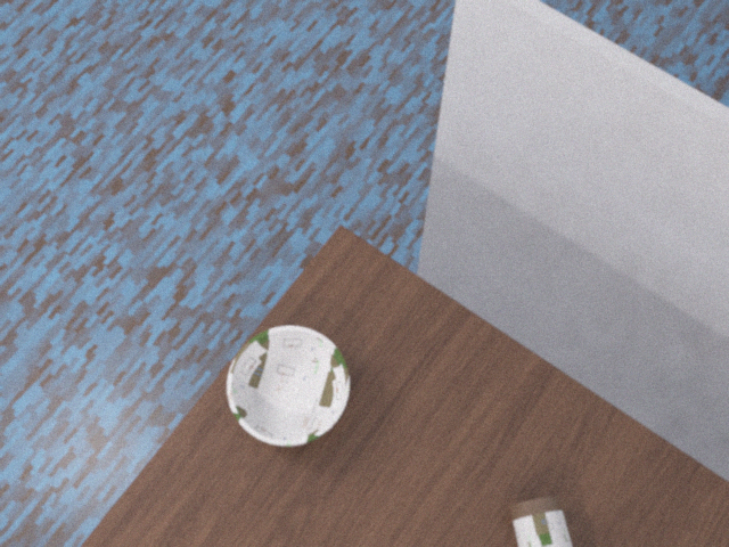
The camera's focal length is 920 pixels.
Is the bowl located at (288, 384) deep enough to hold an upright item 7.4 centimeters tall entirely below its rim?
No
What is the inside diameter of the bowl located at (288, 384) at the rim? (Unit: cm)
12.2 centimeters
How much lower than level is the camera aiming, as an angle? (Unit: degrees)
68 deg
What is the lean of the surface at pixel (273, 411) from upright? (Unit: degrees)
90 deg
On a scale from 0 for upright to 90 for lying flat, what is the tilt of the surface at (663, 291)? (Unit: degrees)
0 deg
